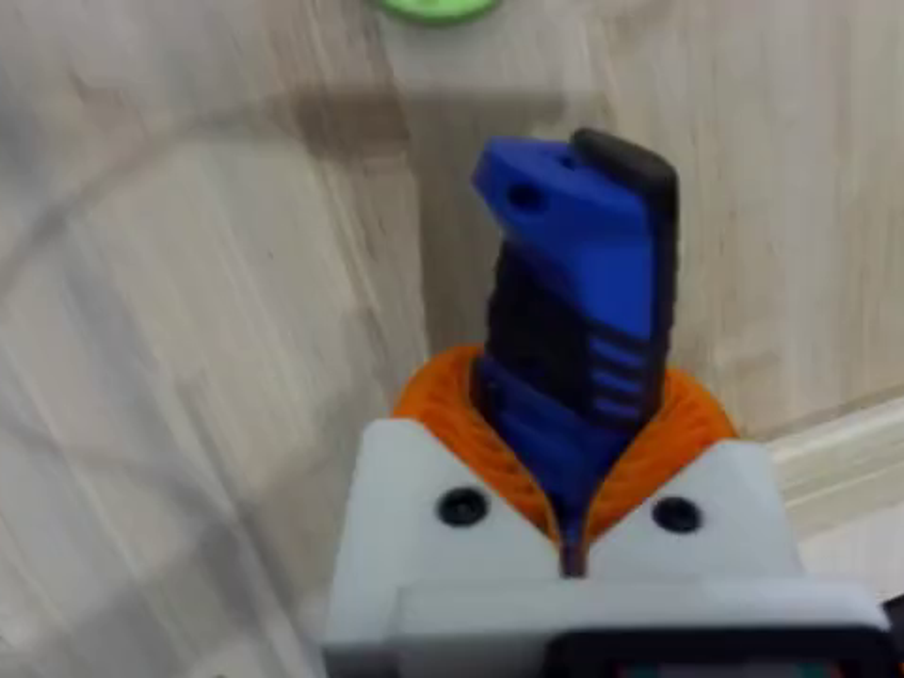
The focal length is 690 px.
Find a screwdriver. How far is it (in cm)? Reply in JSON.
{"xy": [575, 309], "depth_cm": 16.1}
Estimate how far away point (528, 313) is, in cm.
16.6
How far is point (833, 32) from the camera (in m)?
0.359
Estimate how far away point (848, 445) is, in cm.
43.8
